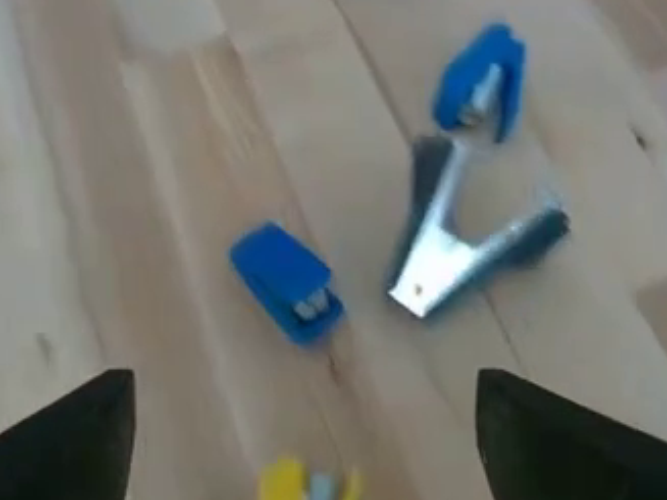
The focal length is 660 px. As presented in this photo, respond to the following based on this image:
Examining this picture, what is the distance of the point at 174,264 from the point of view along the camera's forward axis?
0.215 m

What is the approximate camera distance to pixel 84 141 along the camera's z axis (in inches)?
9.19

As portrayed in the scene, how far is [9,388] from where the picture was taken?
0.632 ft

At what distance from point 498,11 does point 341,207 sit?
10.8 cm

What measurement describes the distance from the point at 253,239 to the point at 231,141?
0.051m

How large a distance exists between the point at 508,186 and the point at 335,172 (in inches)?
2.33

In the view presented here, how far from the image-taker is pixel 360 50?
258mm

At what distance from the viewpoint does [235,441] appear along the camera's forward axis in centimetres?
19.2

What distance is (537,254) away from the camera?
203mm

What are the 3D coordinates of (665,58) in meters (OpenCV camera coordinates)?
(0.122, -0.071, 0.265)

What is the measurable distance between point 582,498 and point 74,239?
0.182 m

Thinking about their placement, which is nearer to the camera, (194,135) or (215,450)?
(215,450)

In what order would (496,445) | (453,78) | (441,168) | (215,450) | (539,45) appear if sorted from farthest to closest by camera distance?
(539,45)
(453,78)
(441,168)
(215,450)
(496,445)

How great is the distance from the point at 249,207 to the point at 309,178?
23 mm

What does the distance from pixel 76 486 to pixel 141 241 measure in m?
0.150

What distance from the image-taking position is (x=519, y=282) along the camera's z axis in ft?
0.723

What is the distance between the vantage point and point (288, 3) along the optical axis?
0.267 metres

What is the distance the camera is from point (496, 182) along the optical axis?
236 mm

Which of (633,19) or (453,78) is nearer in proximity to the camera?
(453,78)

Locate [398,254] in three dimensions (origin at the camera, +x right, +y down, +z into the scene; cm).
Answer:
(1.9, 0.1, 20.9)

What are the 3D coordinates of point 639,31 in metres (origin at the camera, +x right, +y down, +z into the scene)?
(0.114, -0.082, 0.270)

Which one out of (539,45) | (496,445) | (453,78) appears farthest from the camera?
(539,45)

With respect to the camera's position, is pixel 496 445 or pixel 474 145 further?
pixel 474 145
